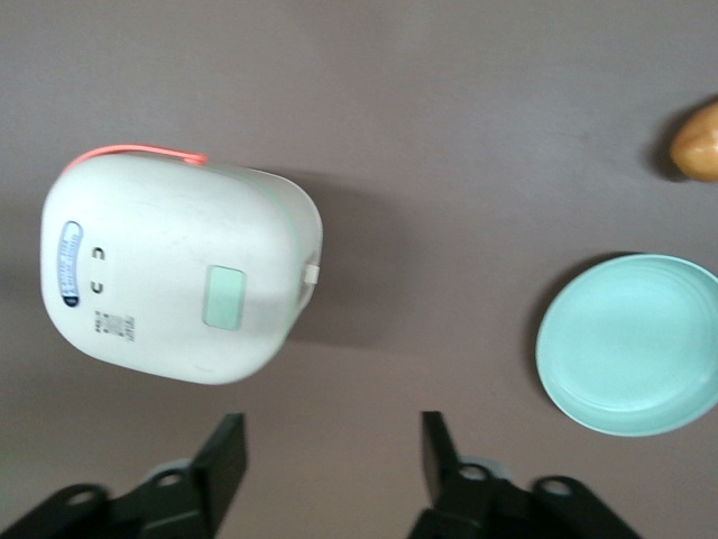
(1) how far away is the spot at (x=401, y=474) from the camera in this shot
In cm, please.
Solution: 52.8cm
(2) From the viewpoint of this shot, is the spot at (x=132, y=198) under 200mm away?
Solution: No
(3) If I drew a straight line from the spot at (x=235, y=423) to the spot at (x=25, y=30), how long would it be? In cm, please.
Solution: 54.3cm
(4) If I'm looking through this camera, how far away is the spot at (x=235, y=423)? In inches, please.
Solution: 5.3in
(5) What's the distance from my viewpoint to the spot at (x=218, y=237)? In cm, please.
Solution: 29.0cm
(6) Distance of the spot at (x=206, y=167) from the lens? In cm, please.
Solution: 31.1cm
